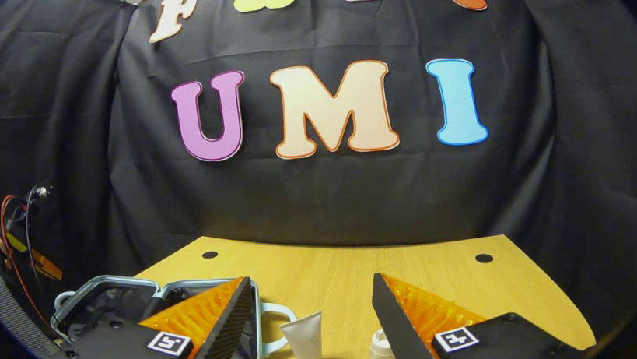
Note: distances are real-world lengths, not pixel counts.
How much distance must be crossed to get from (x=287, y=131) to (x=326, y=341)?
0.62 metres

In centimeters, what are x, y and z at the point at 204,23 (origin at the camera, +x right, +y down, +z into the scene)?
(-41.9, -65.2, 67.4)

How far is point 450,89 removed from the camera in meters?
0.62

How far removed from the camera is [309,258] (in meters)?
0.71

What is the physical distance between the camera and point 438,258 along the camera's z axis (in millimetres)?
626

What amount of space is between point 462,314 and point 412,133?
2.149 ft

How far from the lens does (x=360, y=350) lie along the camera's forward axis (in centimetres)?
34.9

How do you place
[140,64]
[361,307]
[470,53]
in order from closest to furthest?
[361,307] < [470,53] < [140,64]

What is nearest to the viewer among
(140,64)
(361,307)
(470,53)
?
(361,307)

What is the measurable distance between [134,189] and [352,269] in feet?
2.81

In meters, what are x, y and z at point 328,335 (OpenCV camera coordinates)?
(0.022, 0.352, 0.402)

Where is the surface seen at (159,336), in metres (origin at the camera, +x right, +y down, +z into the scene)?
(-0.061, 0.070, 0.062)

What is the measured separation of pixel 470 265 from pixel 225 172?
31.61 inches

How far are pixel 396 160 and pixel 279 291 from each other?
513mm

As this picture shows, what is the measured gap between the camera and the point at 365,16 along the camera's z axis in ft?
2.07

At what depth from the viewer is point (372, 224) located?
28.82 inches

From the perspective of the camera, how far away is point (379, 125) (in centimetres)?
67.8

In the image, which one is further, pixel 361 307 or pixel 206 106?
pixel 206 106

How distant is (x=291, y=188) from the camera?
2.439 ft

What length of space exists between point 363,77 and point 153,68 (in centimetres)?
79.2

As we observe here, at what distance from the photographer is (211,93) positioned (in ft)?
2.35

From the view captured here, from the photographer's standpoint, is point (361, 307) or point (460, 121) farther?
point (460, 121)
